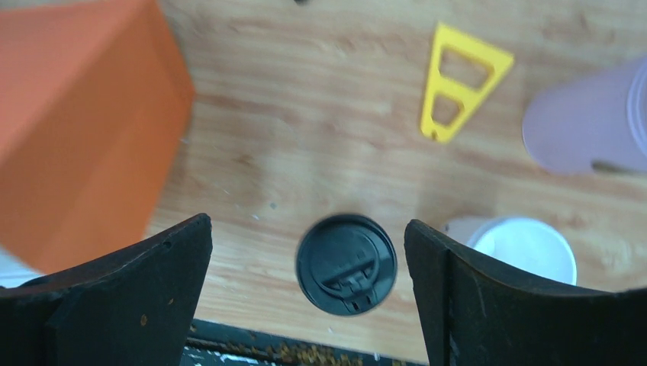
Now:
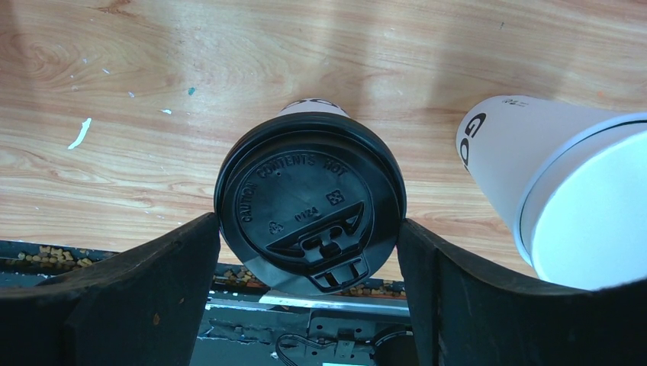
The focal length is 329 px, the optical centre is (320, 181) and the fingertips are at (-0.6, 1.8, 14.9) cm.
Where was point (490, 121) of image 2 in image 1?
[450, 228]
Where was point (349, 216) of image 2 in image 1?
[367, 266]
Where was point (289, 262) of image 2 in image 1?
[333, 293]
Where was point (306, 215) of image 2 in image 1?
[344, 263]
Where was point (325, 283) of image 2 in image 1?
[351, 307]
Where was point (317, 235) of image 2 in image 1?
[349, 277]
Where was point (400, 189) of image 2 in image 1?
[393, 255]
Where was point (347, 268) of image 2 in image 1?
[364, 299]
